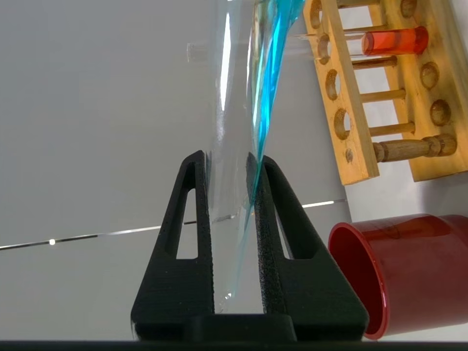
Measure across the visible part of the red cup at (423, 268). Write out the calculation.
True size ≈ 7.6 cm
Edges: (413, 215), (434, 327)
Size in the image = √((434 - 413)² + (327 - 215)²) = 114 px
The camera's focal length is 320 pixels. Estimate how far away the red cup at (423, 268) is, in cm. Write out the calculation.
Distance from the camera = focal length · true size / size in the image = 320 · 7.6 / 114 = 21.3 cm
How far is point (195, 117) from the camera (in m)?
0.44
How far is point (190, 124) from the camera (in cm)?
44.3
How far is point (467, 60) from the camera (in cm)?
21.2
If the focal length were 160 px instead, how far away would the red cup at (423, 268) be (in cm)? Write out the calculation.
Distance from the camera = focal length · true size / size in the image = 160 · 7.6 / 114 = 10.7 cm
